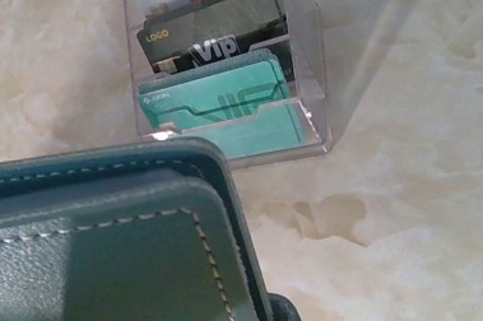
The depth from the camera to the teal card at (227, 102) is 28.2 cm.
